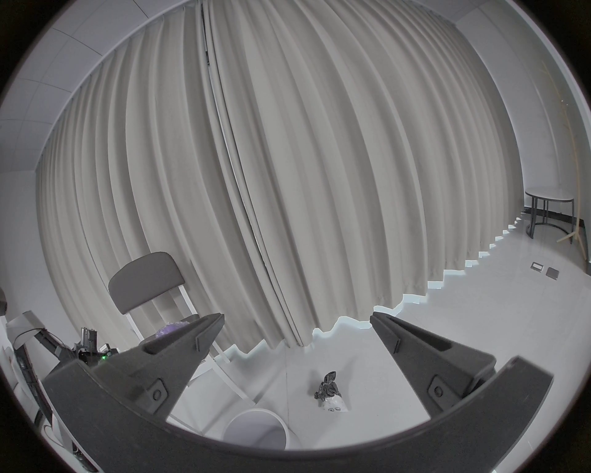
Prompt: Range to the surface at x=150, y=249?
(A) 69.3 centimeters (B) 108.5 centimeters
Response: A

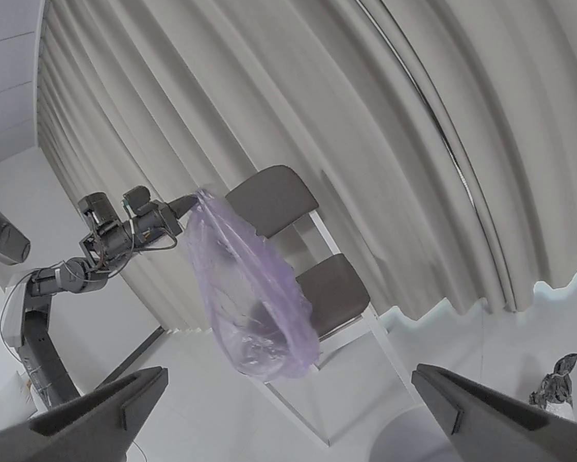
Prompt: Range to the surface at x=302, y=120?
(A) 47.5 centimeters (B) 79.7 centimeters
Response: B

